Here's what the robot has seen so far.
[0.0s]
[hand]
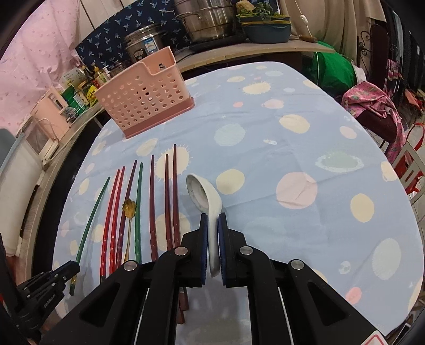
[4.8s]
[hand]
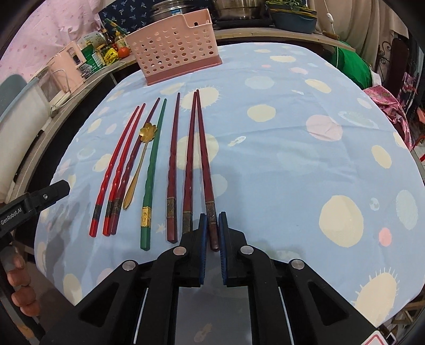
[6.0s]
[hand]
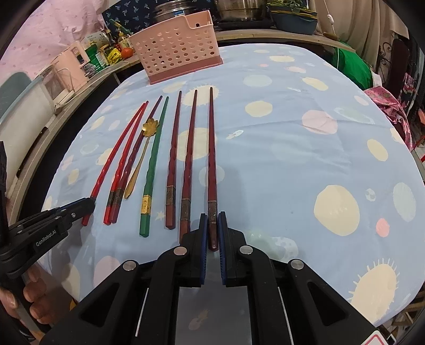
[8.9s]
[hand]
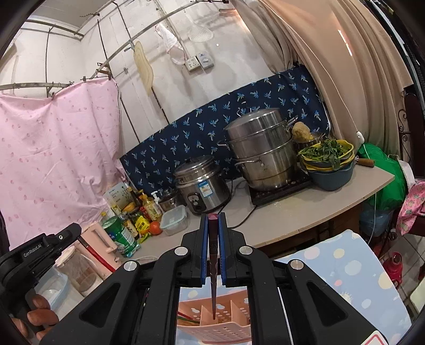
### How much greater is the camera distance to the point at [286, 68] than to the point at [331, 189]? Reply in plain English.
Just about 26.7 cm.

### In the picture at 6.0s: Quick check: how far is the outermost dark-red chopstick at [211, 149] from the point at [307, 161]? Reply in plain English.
I get 9.6 cm.

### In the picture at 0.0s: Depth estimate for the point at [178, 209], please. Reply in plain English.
I'd estimate 19.6 cm.

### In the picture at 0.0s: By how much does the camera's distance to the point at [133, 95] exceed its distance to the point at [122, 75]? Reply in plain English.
I'd say 4.1 cm.

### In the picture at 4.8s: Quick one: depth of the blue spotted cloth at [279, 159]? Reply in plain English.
Depth: 14.4 cm.

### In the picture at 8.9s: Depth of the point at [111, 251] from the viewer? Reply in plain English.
Somewhere near 60.4 cm.

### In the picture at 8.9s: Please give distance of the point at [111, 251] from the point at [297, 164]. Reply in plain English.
Around 96.2 cm, point to point.

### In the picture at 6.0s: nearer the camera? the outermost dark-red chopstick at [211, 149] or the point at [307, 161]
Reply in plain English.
The point at [307, 161], by the look of it.

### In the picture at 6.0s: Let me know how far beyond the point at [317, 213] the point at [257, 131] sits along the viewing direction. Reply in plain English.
About 5.9 cm.

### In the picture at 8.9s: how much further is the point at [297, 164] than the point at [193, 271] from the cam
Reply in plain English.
Something like 62.9 cm.

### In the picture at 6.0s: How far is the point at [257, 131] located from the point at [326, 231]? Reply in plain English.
Roughly 12.0 cm.

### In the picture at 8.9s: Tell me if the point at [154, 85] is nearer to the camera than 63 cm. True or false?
false

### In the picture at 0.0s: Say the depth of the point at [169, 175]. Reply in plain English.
Close to 23.3 cm.

